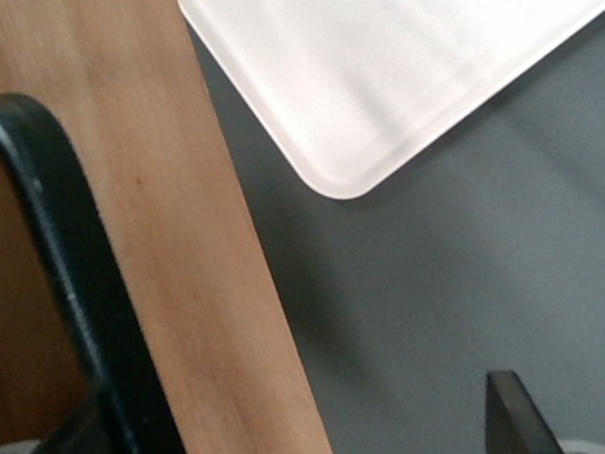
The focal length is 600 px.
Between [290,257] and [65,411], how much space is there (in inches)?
10.75

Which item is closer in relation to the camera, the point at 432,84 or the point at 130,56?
the point at 130,56

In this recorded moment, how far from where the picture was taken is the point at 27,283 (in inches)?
5.96

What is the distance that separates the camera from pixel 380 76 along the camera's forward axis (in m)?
0.348

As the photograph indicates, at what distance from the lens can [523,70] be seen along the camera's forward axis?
1.014 feet

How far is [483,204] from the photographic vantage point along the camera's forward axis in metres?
0.343

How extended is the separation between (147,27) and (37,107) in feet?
0.325

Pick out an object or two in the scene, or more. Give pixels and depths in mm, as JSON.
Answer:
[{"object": "thick black bar", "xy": [71, 269], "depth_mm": 119}]

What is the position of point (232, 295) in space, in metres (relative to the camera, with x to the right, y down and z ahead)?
(-0.024, 0.024, 0.214)

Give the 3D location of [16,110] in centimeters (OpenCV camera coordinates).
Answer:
(-5.6, -2.3, 11.9)

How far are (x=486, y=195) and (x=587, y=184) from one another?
0.055m

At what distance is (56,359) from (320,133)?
25.4cm

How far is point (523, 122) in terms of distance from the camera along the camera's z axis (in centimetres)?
31.9

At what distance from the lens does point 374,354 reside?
41.1 cm

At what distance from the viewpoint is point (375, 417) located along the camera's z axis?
1.394 feet

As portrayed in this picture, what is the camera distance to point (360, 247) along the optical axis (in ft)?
1.285

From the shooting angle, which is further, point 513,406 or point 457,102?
point 457,102

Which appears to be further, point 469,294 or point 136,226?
point 469,294
